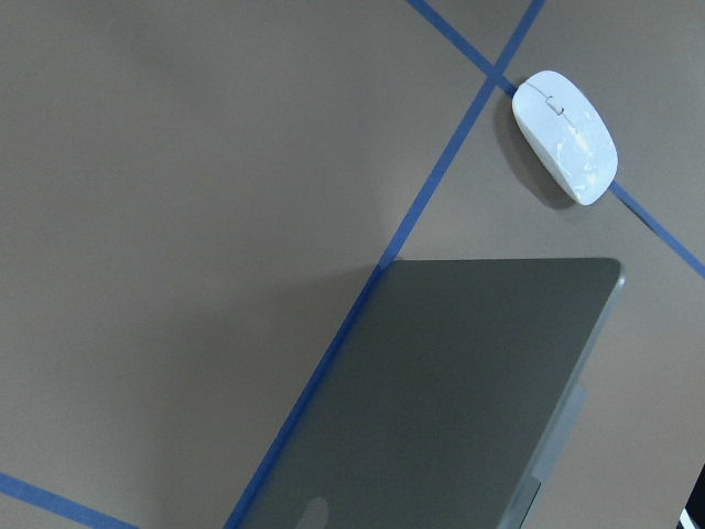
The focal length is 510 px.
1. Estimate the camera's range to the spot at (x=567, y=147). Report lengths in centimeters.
38.6cm
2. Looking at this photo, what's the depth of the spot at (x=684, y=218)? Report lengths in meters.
0.464m
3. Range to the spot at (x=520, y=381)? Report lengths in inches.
7.3in
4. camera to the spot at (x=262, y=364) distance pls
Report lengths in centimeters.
33.7cm
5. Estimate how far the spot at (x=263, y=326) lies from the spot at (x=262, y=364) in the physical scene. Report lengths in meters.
0.025m
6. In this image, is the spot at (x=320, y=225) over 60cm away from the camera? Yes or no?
no
